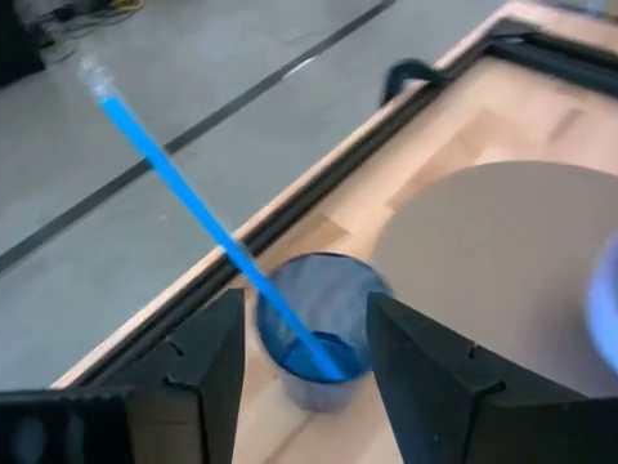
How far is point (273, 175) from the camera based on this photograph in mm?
1679

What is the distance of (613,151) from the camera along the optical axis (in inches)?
20.07

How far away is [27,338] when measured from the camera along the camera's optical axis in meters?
1.254

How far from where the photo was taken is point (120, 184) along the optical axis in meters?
1.651

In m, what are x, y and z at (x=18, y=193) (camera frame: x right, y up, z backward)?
(-1.206, 0.158, -1.622)

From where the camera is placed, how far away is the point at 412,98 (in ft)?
1.807

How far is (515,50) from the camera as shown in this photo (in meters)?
0.612

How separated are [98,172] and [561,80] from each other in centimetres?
166.0

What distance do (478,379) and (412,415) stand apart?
0.84 inches

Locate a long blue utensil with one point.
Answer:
(180, 182)

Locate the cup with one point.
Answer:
[314, 324]

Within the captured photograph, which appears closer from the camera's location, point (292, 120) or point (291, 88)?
point (292, 120)

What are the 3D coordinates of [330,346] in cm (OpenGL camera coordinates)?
(1.6, -9.3, -34.4)

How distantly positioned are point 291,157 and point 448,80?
1209 millimetres

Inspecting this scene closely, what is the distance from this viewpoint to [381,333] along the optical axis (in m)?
0.095

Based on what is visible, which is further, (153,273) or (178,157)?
(178,157)

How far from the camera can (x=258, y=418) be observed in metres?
0.326

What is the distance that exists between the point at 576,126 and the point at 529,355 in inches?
12.72

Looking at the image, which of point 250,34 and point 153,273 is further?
point 250,34
